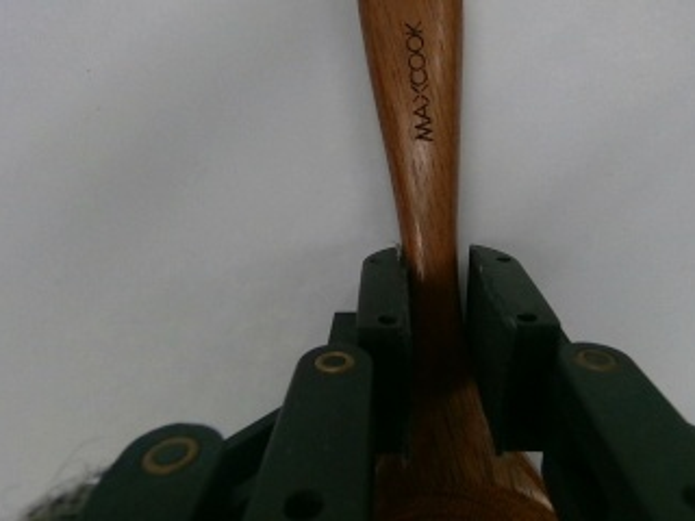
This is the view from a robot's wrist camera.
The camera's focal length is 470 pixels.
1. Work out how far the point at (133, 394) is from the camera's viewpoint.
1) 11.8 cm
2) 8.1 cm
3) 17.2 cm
1
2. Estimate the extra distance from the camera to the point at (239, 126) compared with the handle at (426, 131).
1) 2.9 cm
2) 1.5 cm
1
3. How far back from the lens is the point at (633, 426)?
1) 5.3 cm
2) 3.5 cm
1
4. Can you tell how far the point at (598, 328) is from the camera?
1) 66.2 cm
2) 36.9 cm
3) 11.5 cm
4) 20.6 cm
3
